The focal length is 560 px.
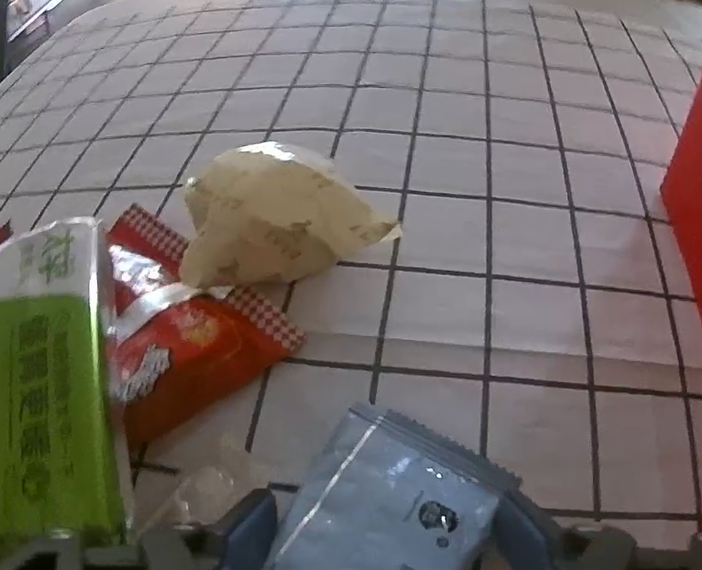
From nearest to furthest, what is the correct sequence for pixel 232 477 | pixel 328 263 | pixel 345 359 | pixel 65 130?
pixel 232 477, pixel 345 359, pixel 328 263, pixel 65 130

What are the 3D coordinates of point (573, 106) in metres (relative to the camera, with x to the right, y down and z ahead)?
(0.130, -0.111, 0.307)

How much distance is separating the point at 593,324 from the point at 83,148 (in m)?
0.303

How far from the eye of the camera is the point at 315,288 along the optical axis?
0.743 ft

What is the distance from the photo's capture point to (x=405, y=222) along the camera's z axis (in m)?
0.248

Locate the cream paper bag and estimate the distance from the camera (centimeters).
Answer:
(275, 227), 20.4 centimeters

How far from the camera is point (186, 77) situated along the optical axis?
14.17 inches

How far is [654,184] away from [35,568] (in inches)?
11.70

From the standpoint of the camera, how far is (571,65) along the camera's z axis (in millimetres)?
340

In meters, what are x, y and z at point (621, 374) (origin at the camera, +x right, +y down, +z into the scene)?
(0.101, 0.031, 0.191)

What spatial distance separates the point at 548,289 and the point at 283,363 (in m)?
0.110

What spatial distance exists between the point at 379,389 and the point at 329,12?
1.102 feet

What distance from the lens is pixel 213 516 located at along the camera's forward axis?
167 millimetres

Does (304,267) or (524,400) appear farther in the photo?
(304,267)

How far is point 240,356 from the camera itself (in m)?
0.195

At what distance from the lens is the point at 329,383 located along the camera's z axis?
19.8 cm

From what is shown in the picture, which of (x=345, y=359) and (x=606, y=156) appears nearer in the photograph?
(x=345, y=359)

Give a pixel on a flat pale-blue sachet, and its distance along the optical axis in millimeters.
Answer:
(379,535), 120 millimeters

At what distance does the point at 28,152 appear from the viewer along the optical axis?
32.9 cm
